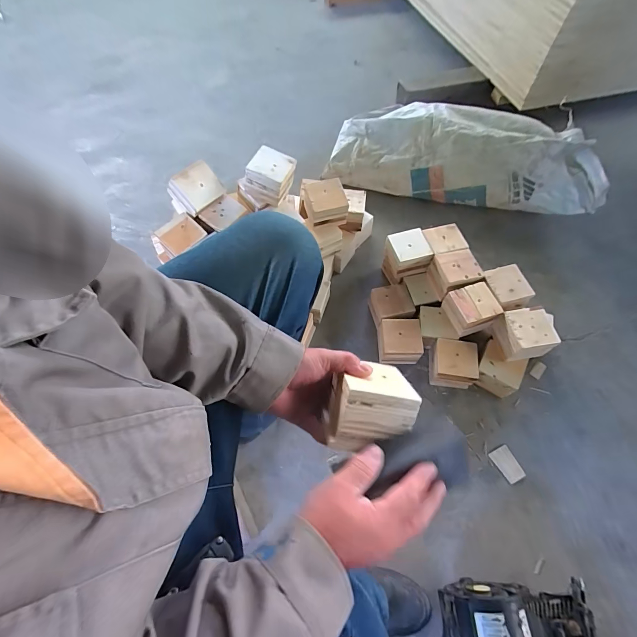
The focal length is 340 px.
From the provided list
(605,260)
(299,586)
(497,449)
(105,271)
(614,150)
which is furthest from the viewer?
(614,150)

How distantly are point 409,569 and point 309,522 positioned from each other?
0.522 m

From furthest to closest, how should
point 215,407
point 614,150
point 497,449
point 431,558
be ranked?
point 614,150
point 497,449
point 431,558
point 215,407

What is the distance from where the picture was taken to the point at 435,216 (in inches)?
45.63

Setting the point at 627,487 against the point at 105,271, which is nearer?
the point at 105,271

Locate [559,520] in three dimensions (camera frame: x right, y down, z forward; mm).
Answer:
(503, 422, 709)

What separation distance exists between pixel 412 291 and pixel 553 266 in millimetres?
510

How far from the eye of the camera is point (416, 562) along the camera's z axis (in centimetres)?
67.9

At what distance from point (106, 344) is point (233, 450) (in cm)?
21.2

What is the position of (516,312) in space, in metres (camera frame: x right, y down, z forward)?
(0.457, -0.014, 0.786)

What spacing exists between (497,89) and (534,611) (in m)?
1.881

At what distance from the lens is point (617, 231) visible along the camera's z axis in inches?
46.34

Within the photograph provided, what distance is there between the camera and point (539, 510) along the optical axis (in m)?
0.718

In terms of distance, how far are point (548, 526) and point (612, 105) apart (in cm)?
184.1

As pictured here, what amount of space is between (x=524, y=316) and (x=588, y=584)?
1.768ft

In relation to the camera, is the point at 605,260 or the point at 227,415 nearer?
the point at 227,415

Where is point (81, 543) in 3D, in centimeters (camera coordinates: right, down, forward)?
(-13.5, 12.8, 19.4)

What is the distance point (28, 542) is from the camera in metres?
0.175

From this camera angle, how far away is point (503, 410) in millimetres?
825

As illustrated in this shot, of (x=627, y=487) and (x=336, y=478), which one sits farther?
(x=627, y=487)

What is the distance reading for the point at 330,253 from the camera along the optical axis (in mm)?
952

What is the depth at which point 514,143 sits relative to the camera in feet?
3.532

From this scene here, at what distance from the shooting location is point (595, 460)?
2.524 ft
